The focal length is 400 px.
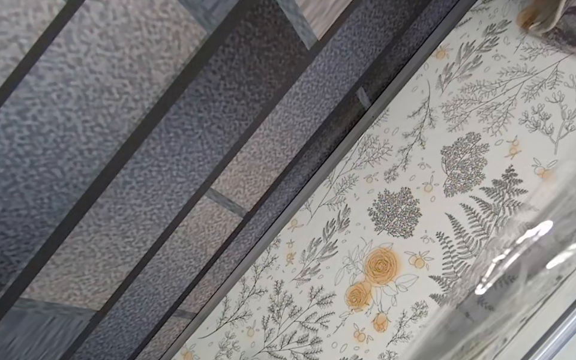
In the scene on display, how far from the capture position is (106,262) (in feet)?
1.410

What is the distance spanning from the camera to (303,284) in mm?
474

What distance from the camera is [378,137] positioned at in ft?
1.635

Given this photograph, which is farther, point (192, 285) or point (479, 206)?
point (192, 285)

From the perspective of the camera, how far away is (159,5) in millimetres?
341

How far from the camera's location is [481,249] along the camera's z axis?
389 mm

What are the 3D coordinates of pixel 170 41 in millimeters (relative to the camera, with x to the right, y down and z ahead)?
(-91, -103, 360)

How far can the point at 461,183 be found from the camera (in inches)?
16.77

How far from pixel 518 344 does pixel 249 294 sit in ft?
1.012

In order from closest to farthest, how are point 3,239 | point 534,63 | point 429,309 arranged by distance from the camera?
point 3,239 < point 429,309 < point 534,63

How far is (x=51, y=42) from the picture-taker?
313 millimetres

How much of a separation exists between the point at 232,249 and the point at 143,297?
11.6 cm

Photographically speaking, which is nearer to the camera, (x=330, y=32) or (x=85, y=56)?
(x=85, y=56)

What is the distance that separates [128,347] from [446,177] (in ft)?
1.409

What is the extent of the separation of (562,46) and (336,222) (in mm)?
307

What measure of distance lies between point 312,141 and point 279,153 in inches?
1.98

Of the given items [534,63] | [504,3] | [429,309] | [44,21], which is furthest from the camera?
[504,3]

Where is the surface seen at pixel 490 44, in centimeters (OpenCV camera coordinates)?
(24.2, -14.8, 47.0)

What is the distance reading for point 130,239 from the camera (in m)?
0.434

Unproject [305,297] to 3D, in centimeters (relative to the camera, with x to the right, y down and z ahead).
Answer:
(2.3, 13.1, 46.6)

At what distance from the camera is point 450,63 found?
487 millimetres

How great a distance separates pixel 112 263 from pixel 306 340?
21.8 centimetres

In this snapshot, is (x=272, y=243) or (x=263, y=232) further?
(x=263, y=232)
